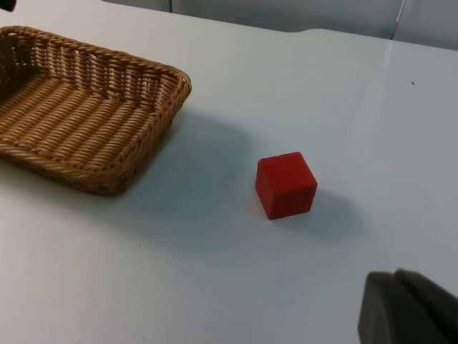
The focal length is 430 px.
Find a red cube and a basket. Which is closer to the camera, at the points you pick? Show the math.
Red cube: pixel (287, 184), depth ≈ 45.2 cm
Basket: pixel (88, 111), depth ≈ 57.6 cm
Compare the depths: 45.2 < 57.6
Closer: red cube
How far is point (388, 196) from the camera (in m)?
0.511
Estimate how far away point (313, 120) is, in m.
0.596
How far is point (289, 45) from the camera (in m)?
0.718
